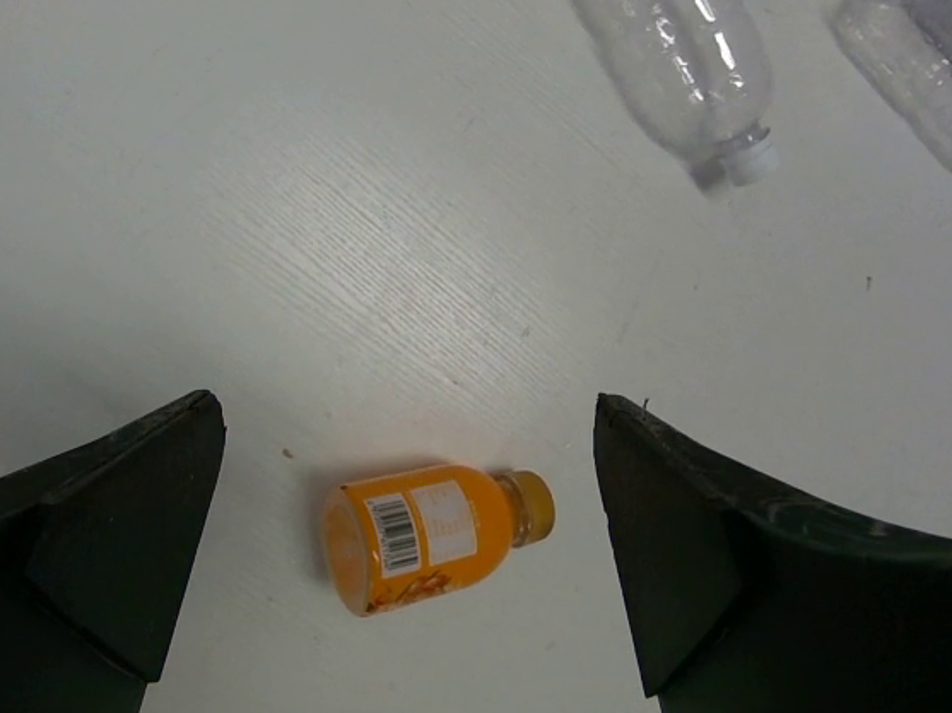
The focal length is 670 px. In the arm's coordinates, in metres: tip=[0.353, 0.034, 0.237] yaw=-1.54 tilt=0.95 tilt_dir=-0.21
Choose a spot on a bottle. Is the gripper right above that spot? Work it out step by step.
Bottle: pixel (414, 537)
Going straight down, the gripper lands at: (295, 371)
Error right in the picture ≈ 0.046 m
Error up in the picture ≈ -0.072 m
Picture right, in the arm's axes = (cos(yaw), sin(yaw)) = (cos(-1.54), sin(-1.54)) = (0.031, -1.000)
Picture up, in the arm's axes = (-sin(yaw), cos(yaw)) = (1.000, 0.031)
Move = error right * picture right + error up * picture up = 0.046 * (0.031, -1.000) + (-0.072) * (1.000, 0.031) = (-0.071, -0.048) m
Target = tip + move = (0.353, 0.034) + (-0.071, -0.048) = (0.282, -0.014) m
Length of the move = sqrt((-0.071)^2 + (-0.048)^2) = 0.086 m
Lined up (within 0.02 m)? 0.086 >= 0.02, so no
